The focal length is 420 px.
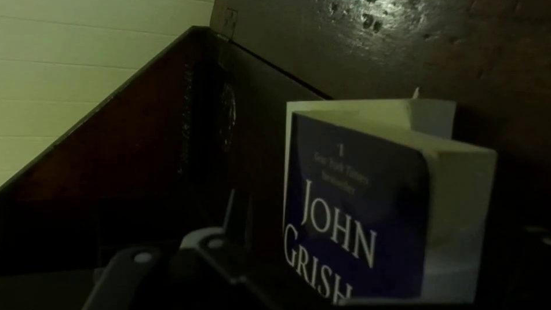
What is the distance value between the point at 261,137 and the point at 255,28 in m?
0.111

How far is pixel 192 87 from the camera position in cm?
55.1

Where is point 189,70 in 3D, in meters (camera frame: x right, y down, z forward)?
(-0.113, -0.112, 0.563)

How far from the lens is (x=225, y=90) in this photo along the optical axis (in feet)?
1.641

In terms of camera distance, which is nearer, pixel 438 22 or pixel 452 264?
pixel 452 264

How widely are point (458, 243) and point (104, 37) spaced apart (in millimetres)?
986

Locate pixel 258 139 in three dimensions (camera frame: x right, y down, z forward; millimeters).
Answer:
(-15, -14, 391)

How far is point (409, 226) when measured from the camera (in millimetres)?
140

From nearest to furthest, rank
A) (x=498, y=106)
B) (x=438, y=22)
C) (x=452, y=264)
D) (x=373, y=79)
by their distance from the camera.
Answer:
(x=452, y=264) → (x=498, y=106) → (x=438, y=22) → (x=373, y=79)

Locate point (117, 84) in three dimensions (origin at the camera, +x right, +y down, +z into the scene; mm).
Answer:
(-376, -168, 1013)

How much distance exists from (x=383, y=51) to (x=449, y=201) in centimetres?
12.6

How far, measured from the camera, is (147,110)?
59.0 cm

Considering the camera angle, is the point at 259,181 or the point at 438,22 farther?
the point at 259,181

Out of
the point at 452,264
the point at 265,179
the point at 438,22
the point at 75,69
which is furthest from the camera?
the point at 75,69

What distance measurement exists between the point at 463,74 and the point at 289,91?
0.167m

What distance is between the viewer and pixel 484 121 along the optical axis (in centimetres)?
17.6

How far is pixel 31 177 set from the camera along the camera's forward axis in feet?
1.869

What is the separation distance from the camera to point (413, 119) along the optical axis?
7.09 inches

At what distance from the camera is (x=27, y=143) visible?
0.974 m

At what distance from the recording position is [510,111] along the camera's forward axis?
0.165m

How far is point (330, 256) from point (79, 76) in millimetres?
944

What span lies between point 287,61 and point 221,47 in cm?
19.0
